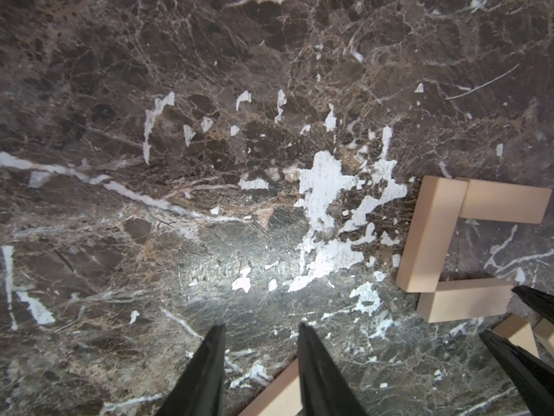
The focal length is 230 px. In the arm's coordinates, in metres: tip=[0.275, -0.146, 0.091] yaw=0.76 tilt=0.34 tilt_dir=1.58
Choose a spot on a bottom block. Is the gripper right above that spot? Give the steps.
Bottom block: at (515, 330)
Going straight down, the gripper lands at: (238, 256)
Error right in the image ≈ 0.278 m
Error up in the image ≈ -0.098 m
Image right, in the arm's axes = (cos(yaw), sin(yaw)) = (cos(0.76), sin(0.76)) = (0.725, 0.689)
Image up, in the arm's axes = (-sin(yaw), cos(yaw)) = (-0.689, 0.725)
Move = error right × image right + error up × image up = 0.278 × (0.725, 0.689) + (-0.098) × (-0.689, 0.725) = (0.269, 0.120) m
Goal = tip + move = (0.275, -0.146) + (0.269, 0.120) = (0.544, -0.026) m
Distance to move = √(0.269² + 0.120²) = 0.295 m
Lined up (within 0.02 m)? 0.295 ≥ 0.02, so no
